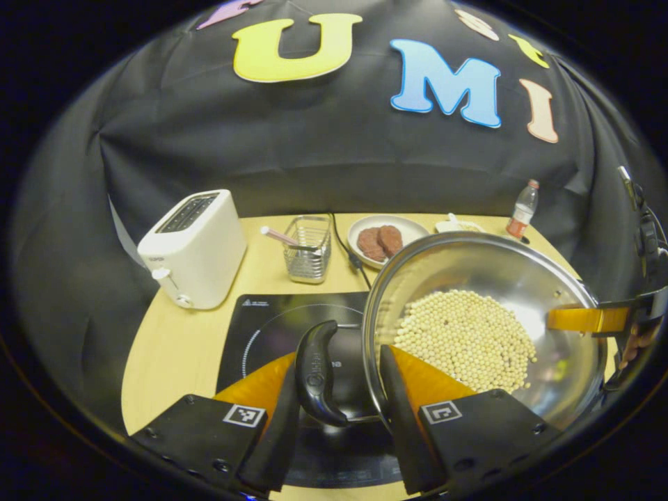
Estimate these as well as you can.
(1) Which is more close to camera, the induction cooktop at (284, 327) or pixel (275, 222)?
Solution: the induction cooktop at (284, 327)
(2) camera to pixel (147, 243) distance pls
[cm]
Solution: about 29.0 cm
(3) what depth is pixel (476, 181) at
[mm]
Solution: about 587 mm
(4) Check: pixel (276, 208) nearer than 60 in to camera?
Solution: yes
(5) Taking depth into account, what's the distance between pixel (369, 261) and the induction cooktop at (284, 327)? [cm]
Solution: about 25.2 cm
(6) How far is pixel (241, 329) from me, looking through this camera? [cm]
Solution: about 31.1 cm
